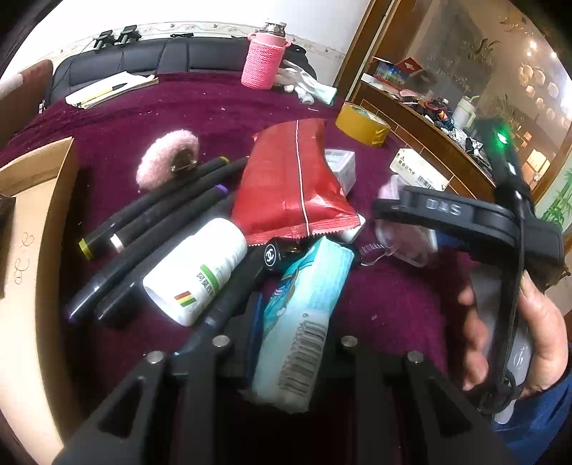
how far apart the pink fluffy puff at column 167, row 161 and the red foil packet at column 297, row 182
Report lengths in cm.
9.5 cm
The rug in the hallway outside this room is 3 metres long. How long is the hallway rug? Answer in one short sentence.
The hallway rug is 3 metres long.
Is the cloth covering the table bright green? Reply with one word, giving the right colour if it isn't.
Purple
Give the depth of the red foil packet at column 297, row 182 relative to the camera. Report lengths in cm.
13.6 cm
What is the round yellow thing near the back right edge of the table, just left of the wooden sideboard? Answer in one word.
Tape
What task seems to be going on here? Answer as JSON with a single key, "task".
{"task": "picking up a light blue packet from a cluttered table with a gripper"}
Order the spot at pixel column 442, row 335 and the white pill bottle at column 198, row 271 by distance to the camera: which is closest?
the white pill bottle at column 198, row 271
